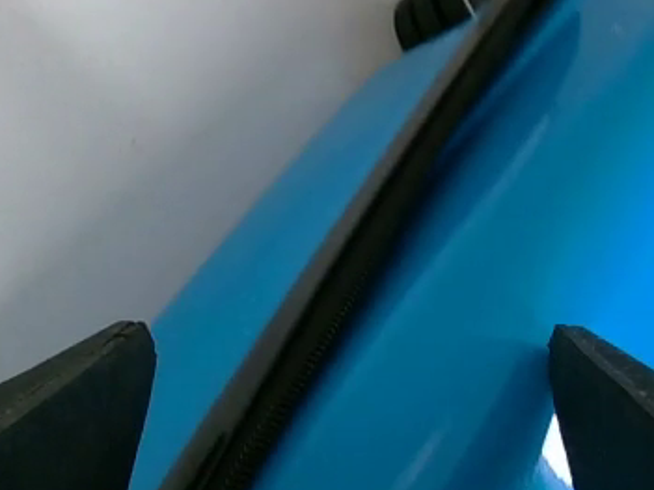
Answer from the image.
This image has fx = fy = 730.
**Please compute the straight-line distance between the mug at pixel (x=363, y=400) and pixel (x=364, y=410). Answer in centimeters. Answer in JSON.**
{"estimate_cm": null}

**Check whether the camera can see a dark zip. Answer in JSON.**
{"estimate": true}

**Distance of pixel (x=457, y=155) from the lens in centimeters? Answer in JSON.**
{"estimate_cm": 18.8}

